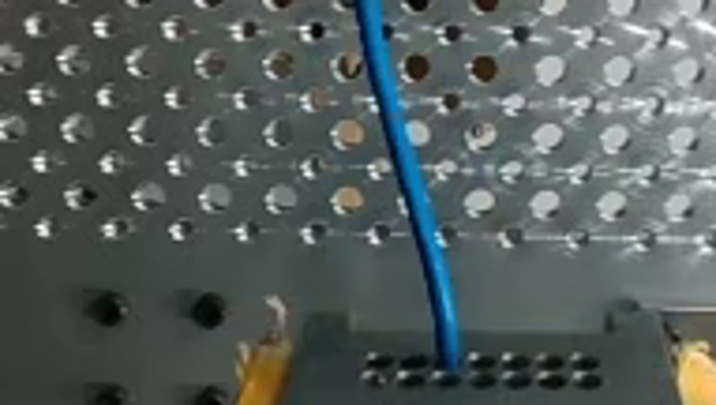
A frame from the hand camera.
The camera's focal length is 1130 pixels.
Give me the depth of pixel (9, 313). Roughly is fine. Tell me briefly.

Looks like 36 centimeters.

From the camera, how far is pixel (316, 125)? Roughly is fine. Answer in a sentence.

It's roughly 34 centimeters from the lens.

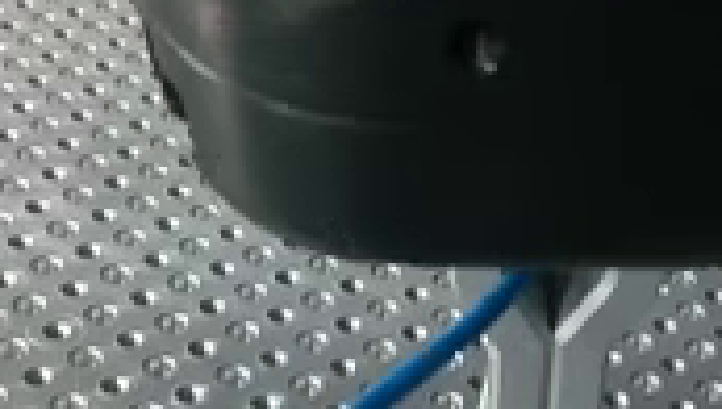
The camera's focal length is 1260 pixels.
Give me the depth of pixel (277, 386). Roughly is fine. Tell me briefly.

Looks like 35 centimeters.

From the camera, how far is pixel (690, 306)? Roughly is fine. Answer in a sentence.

It's roughly 41 centimeters from the lens.

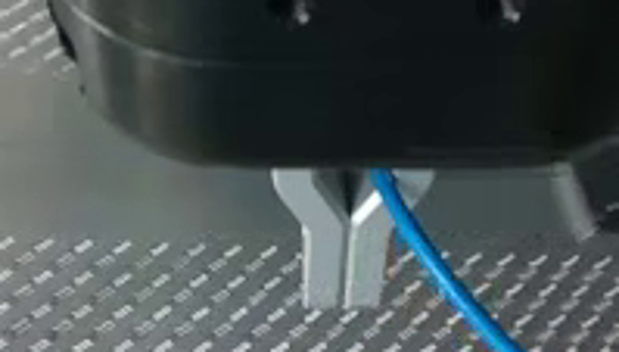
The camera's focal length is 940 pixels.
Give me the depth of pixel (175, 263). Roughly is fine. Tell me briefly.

Looks like 50 centimeters.

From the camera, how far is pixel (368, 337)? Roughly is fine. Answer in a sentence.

It's roughly 50 centimeters from the lens.

